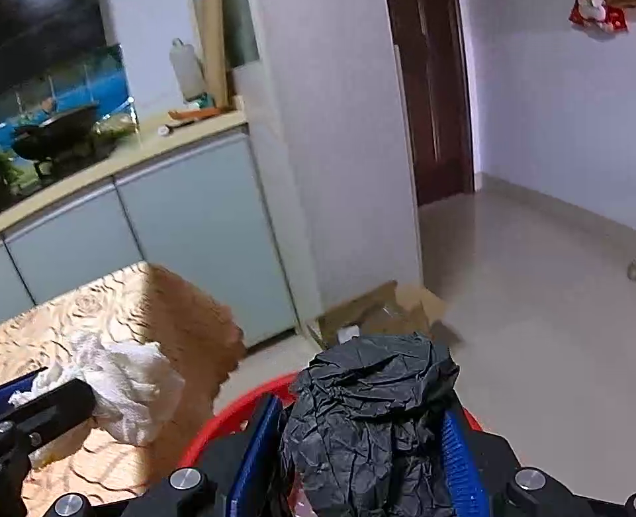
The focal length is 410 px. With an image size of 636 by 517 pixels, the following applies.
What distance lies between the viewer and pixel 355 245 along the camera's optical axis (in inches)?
40.71

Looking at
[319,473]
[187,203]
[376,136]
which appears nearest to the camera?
[319,473]

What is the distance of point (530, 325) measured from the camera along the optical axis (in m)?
1.205

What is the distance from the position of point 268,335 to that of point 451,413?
1300 millimetres

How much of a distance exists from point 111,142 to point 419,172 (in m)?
1.524

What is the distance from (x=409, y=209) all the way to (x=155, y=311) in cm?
76.4

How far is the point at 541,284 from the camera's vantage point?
137.7 centimetres

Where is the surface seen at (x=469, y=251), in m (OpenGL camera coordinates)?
(0.651, 0.040, -1.680)

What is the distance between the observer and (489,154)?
2.152 m

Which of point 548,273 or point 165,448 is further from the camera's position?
point 548,273

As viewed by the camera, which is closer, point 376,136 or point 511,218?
point 376,136

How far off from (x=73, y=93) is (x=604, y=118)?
2142 mm

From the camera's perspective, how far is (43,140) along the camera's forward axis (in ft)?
3.126

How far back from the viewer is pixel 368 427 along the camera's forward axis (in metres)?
0.095

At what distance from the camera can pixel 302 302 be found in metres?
1.241

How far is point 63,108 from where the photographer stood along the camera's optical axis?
125.4 cm

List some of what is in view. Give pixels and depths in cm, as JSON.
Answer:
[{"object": "crumpled black plastic bag", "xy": [372, 451], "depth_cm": 9.1}]

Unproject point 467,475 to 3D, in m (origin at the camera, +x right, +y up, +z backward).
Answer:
(0.032, -0.047, -0.076)
